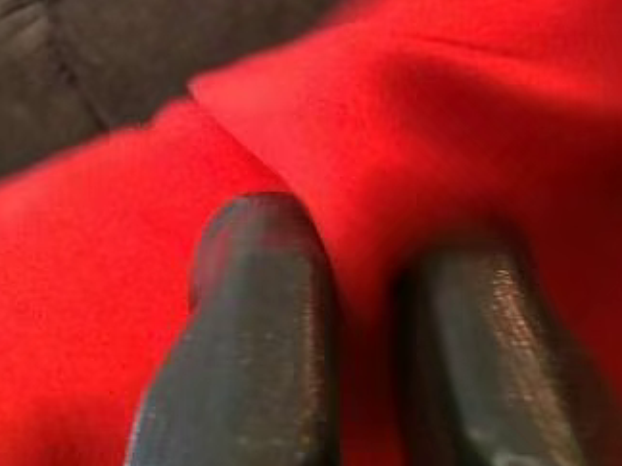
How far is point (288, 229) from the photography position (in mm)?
75

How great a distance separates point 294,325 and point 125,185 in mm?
63

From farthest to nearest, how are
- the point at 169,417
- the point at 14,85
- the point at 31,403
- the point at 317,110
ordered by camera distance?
the point at 14,85, the point at 31,403, the point at 317,110, the point at 169,417

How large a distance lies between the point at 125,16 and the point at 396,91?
1.759 ft

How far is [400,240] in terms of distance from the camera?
7.3cm

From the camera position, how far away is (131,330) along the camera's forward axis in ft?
0.346

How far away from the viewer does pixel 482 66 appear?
0.080 metres

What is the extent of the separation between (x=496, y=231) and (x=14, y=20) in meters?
0.609

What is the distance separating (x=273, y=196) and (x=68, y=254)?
1.58 inches

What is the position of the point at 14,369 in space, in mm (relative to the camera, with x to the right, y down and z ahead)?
(-40, 18, 105)

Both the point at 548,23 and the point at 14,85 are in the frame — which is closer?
the point at 548,23

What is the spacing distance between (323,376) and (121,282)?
0.052 metres

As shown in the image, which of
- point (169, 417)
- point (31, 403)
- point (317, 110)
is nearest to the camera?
point (169, 417)

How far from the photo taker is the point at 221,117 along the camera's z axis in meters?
0.109

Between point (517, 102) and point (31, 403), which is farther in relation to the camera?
point (31, 403)

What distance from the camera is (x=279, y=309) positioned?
6.5 cm

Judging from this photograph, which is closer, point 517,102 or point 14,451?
point 517,102

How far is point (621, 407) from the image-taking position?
0.203 feet

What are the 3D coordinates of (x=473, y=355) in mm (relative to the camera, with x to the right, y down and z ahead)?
(13, 10, 63)

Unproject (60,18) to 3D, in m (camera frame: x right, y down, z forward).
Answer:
(-0.195, -0.168, 0.595)

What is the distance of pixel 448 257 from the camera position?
0.071 metres

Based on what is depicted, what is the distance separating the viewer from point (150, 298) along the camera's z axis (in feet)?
0.348

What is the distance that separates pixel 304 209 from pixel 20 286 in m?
0.050
